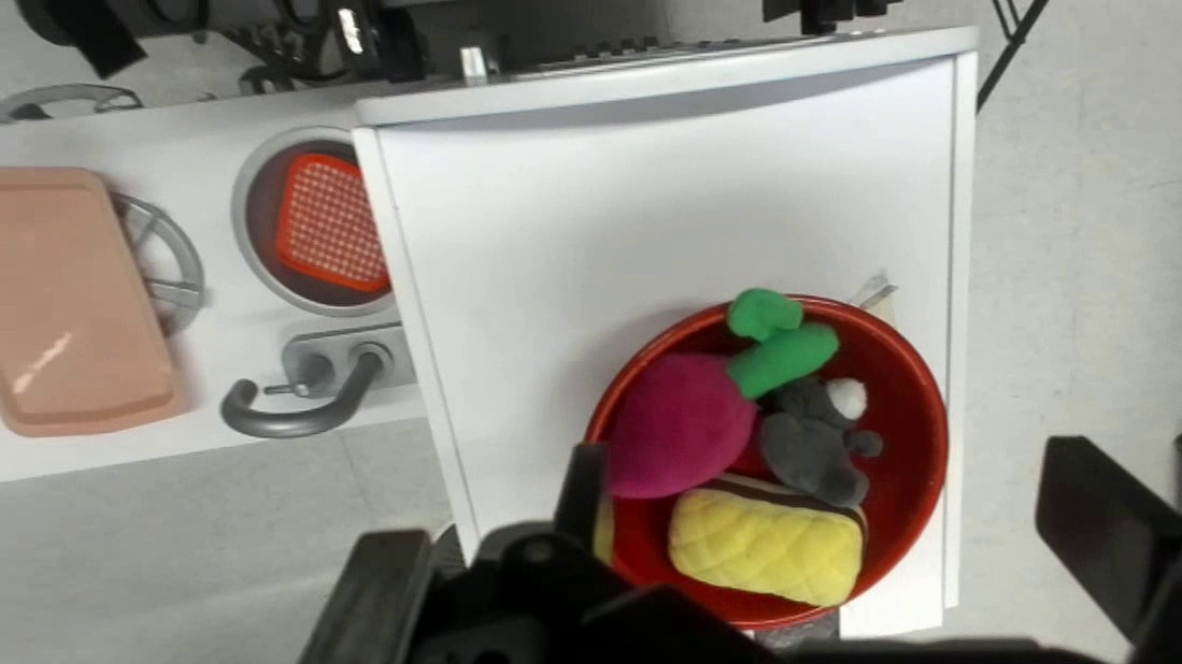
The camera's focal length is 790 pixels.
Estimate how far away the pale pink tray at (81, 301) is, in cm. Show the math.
True size ≈ 22.5 cm
Opposite edges: (93, 173), (93, 434)
Size in pixels = 434 - 173 = 261 px
Depth = focal length * true size / size in pixels = 790 * 22.5 / 261 = 68.1 cm
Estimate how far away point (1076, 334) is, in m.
1.363
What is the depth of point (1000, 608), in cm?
159.2
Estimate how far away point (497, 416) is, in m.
0.362
